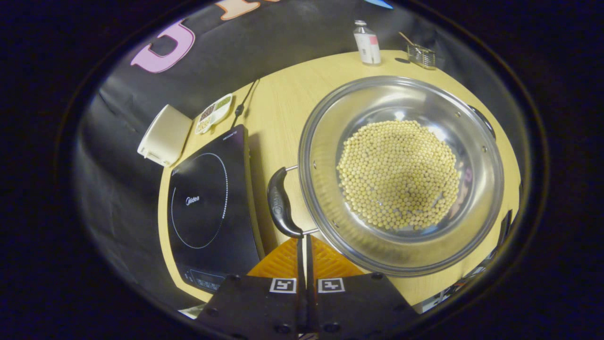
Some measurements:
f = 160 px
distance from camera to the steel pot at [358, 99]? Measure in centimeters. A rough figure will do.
20 cm
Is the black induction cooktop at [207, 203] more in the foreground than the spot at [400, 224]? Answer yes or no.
No
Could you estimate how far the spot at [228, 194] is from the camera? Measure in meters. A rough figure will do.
0.19 m
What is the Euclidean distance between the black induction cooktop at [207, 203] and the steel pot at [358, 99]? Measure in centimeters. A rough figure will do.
30 cm
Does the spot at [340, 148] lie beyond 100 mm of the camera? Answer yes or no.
Yes
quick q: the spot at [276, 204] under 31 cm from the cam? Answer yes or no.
Yes
